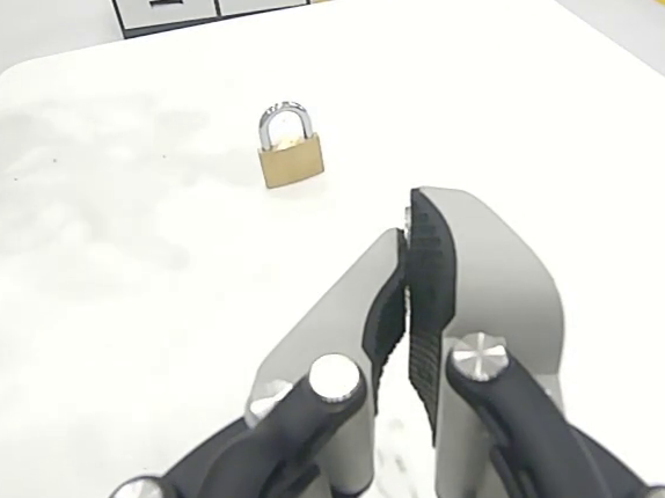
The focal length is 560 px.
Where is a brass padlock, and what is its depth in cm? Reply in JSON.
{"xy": [287, 159], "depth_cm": 39.8}
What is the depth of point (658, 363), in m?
0.291
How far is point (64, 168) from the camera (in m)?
0.441
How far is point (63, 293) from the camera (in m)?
0.344
